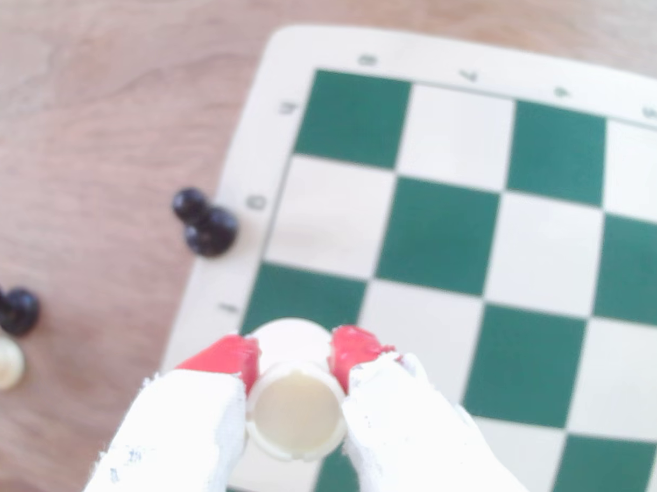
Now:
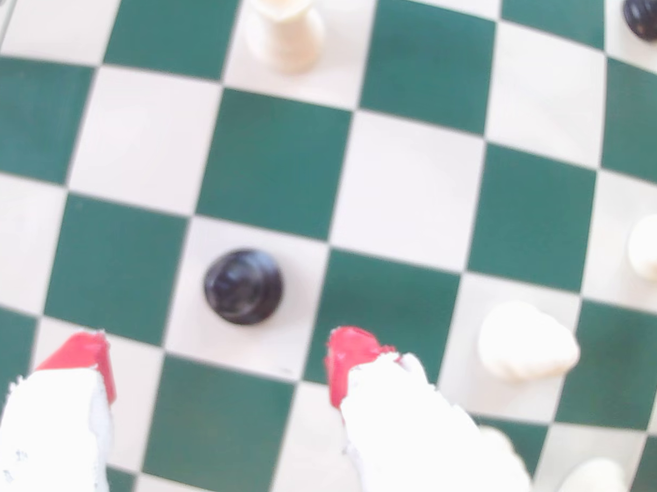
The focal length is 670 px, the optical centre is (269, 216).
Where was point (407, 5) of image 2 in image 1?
[595, 443]
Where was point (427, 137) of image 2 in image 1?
out of view
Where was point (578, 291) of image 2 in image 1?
out of view
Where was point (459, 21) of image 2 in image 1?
[635, 450]
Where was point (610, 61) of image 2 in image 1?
out of view
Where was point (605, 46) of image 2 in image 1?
out of view
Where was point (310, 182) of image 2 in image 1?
out of view
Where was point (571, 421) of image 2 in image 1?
out of view
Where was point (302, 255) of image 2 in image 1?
out of view
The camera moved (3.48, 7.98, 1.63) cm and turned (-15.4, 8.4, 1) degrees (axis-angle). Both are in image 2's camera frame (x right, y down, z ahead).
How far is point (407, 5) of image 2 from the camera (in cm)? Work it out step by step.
Same point in image 1: (595, 443)
Lens distortion: too large to triangulate
Estimated depth ≈ 17.9 cm
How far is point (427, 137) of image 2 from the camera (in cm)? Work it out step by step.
Same point in image 1: out of view, so can't triangulate
Estimated depth ≈ 17.5 cm
